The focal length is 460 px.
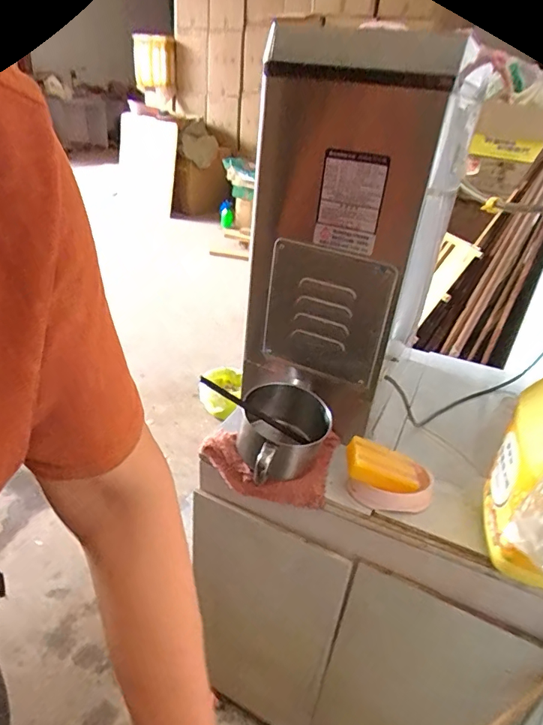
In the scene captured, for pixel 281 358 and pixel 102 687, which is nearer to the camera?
pixel 281 358

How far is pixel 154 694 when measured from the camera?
1.065ft

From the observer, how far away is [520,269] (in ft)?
6.60

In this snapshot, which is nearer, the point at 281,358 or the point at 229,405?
the point at 281,358

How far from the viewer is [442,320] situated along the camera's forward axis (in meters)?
2.80

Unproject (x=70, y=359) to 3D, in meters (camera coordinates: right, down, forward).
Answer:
(-0.124, -0.002, 0.282)

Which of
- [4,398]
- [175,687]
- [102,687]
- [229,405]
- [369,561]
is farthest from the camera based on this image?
[229,405]

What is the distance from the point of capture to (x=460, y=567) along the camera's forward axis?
2.225 feet

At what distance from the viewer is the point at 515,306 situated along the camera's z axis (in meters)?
2.18

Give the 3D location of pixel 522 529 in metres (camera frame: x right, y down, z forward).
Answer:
(0.271, 0.180, 0.496)

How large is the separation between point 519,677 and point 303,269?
0.71 metres

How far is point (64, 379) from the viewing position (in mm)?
283

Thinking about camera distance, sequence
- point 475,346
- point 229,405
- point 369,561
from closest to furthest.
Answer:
point 369,561
point 229,405
point 475,346

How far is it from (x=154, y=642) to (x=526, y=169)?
9.188ft

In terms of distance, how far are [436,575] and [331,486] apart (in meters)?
0.20

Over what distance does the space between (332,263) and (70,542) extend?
1.30m

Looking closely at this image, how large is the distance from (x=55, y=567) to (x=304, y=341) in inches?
45.91

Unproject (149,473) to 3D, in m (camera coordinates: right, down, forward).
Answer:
(-0.097, 0.088, 0.368)

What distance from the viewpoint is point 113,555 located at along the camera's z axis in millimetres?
348

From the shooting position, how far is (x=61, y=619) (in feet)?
4.18

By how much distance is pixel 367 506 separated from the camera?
0.72m

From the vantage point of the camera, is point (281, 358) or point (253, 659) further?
point (253, 659)

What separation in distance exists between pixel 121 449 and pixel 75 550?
1.36m
